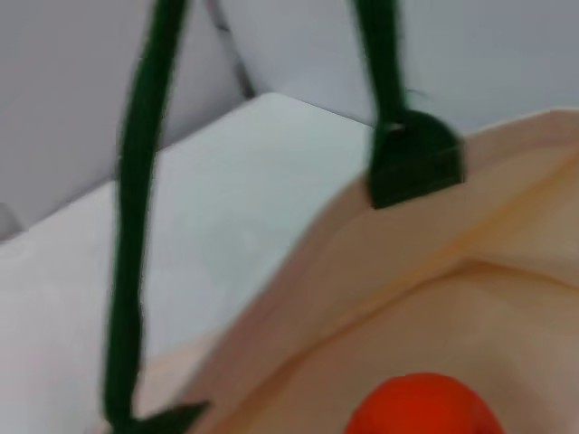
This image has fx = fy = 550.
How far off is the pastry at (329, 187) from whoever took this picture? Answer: I don't see the pastry anywhere in the frame.
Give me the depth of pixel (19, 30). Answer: Close to 65.4 centimeters.
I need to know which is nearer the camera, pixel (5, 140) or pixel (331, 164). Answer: Pixel (331, 164) is closer.
